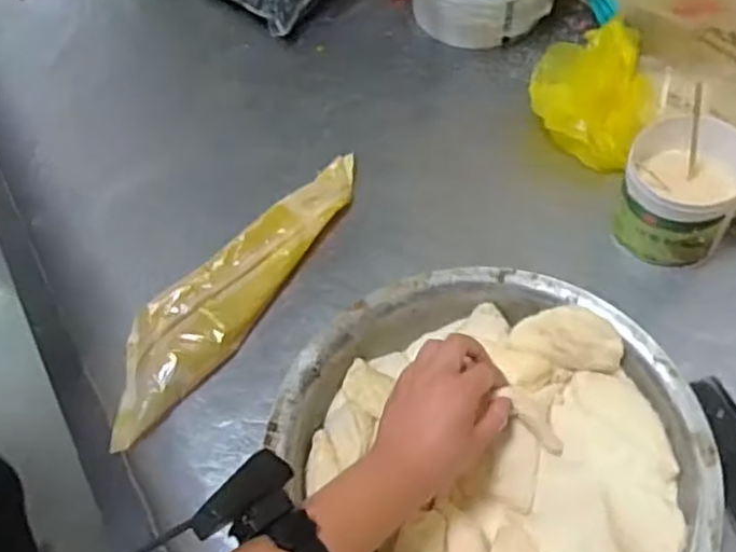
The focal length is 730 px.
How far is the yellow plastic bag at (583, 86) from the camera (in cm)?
87.6
